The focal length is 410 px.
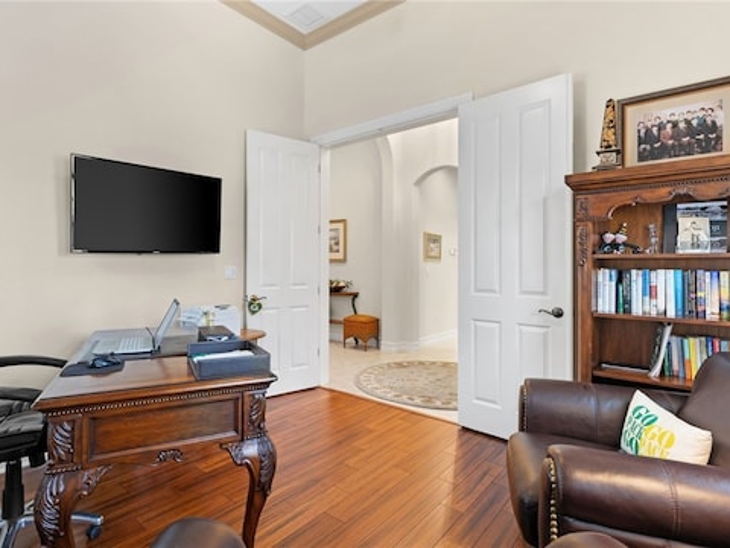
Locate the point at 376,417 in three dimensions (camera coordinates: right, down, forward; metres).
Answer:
(0.08, 1.16, 3.30)

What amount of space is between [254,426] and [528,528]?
3.33 feet

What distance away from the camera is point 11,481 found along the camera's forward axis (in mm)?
1632

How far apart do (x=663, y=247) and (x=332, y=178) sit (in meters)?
5.21

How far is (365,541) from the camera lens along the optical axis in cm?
182

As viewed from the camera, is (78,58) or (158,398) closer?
(158,398)

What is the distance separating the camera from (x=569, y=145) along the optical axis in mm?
2629

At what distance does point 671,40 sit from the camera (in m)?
2.47

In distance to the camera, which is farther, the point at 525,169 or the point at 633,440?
the point at 525,169

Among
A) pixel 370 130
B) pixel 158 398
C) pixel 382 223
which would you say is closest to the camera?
pixel 158 398

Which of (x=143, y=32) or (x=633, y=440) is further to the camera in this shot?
(x=143, y=32)

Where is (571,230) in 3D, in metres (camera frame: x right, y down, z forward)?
(1.29, -0.27, 2.64)

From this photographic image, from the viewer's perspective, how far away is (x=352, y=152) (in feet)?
21.4

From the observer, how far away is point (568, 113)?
104 inches

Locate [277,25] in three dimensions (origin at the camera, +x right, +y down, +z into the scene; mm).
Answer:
(-850, -2394, 3889)

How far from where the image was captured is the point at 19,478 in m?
1.66

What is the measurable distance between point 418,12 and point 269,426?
11.8 feet

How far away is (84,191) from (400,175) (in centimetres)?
427

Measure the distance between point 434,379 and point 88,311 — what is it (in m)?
3.29

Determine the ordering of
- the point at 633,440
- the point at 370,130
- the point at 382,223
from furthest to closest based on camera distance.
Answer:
1. the point at 382,223
2. the point at 370,130
3. the point at 633,440

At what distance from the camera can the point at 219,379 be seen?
1.44m

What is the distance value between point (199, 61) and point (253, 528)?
346 cm

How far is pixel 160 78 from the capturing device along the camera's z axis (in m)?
3.12
